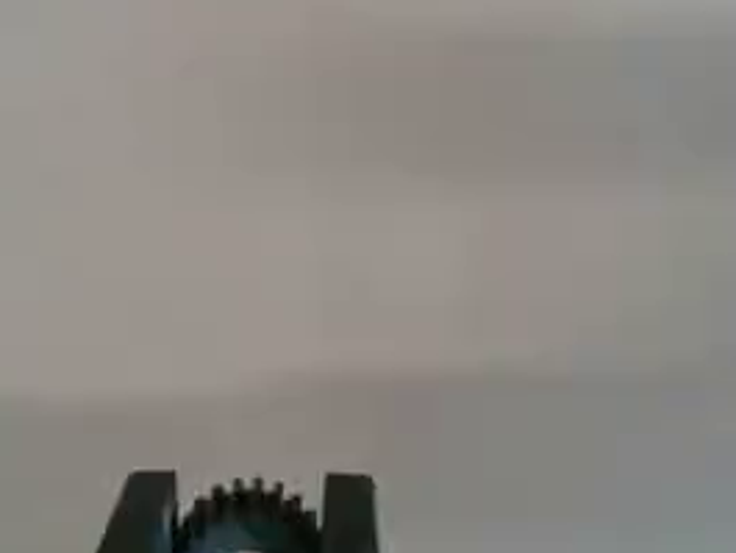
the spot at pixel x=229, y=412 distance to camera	9 inches
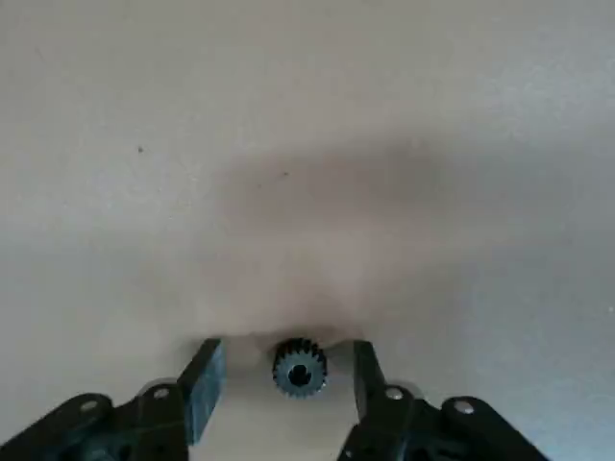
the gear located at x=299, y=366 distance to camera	6 inches
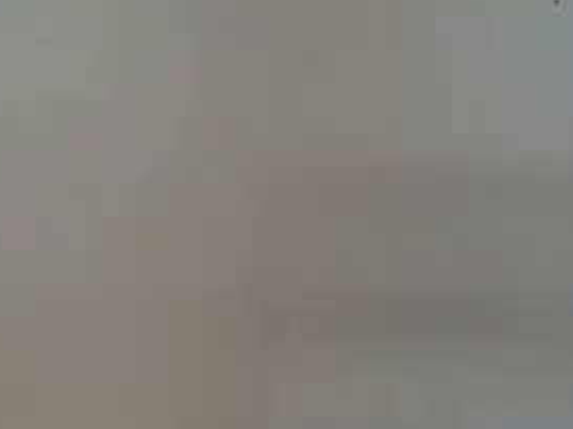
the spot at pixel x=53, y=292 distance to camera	24 inches
